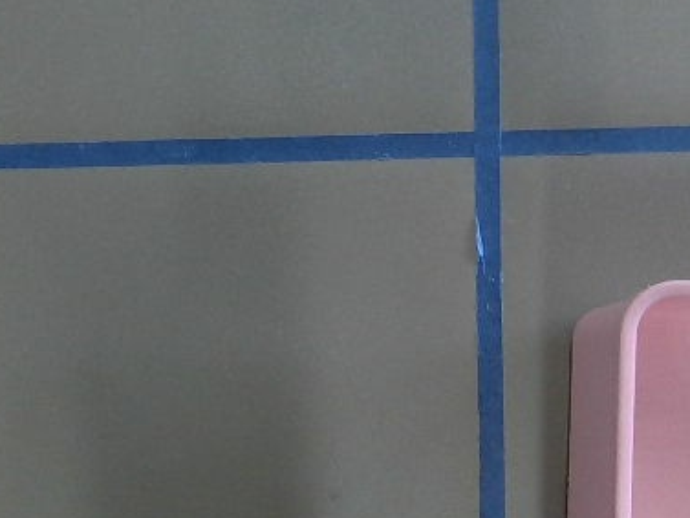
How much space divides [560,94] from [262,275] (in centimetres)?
13.8

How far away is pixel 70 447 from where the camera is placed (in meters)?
0.340

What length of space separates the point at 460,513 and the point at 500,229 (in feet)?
0.375

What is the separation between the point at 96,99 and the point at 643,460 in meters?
0.260

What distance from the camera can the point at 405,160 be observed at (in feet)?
1.110

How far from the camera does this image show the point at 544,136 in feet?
1.103

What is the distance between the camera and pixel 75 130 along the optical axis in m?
0.345

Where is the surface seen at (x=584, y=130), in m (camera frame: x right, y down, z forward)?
(0.095, -0.050, 0.335)

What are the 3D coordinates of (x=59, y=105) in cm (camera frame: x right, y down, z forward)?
(-11.5, -6.2, 34.6)

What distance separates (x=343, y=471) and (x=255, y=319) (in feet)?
0.231

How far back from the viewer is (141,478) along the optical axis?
0.338 m

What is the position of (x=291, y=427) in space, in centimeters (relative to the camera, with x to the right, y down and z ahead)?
(-2.1, 6.8, 33.7)

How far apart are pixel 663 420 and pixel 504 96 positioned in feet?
0.466

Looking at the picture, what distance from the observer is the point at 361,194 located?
33.9 centimetres

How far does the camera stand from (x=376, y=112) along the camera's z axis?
13.37 inches

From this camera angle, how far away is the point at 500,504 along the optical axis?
33.2 centimetres

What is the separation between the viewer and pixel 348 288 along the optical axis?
1.108ft

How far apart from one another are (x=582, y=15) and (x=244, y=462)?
22.2 centimetres
